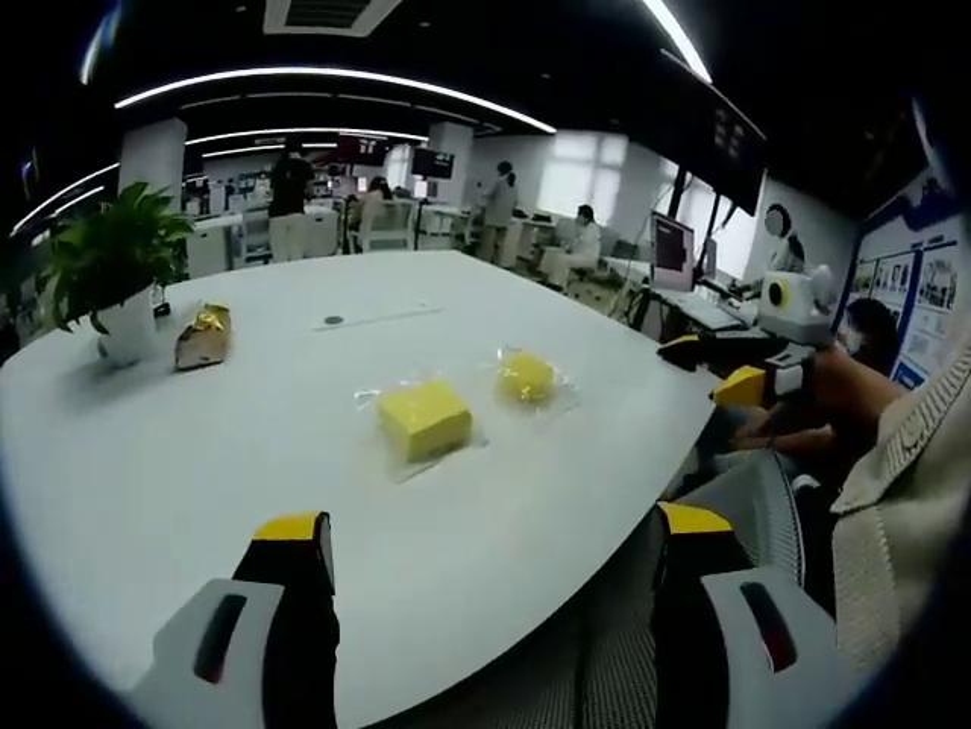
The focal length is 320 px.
For the square block at (422, 418), is its width over 4 centimetres?
(A) Yes
(B) No
Answer: (A) Yes
I want to know how far the rounder block at (525, 377) is from the camera.
(A) 28.2 centimetres
(B) 72.3 centimetres
(C) 45.2 centimetres
Answer: (C) 45.2 centimetres
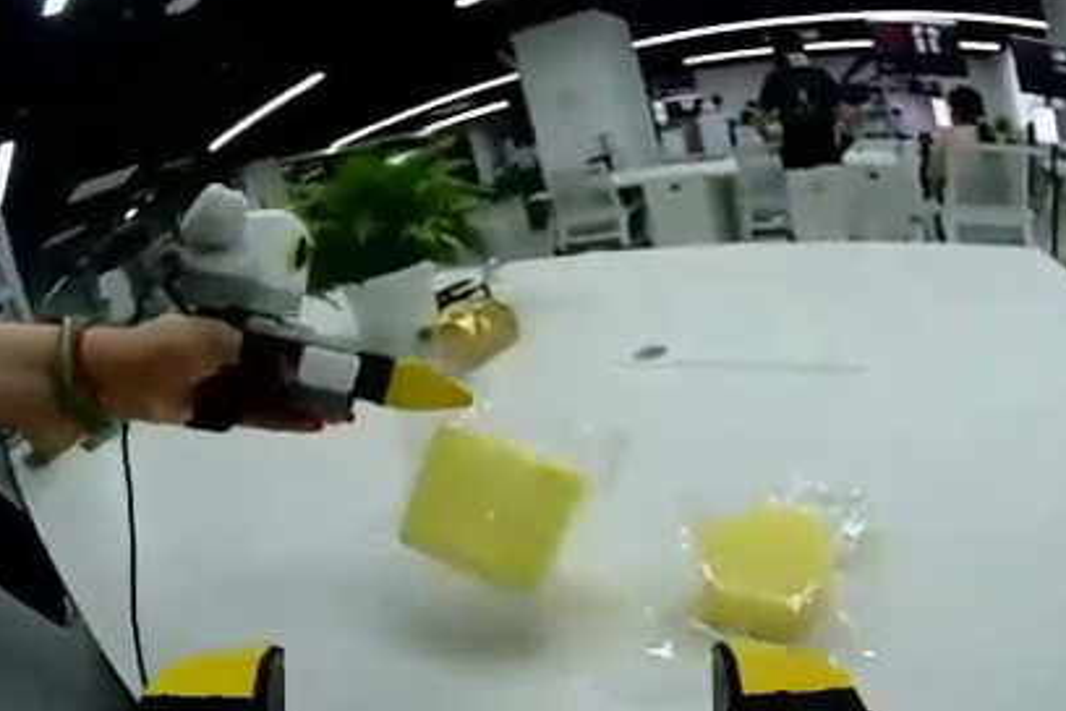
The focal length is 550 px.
For the square yellow silicone block, is its width over 4 centimetres?
(A) No
(B) Yes
Answer: (B) Yes
I want to know how far the square yellow silicone block is from the camera.
(A) 31.3 centimetres
(B) 16.1 centimetres
(C) 8.2 centimetres
Answer: (A) 31.3 centimetres
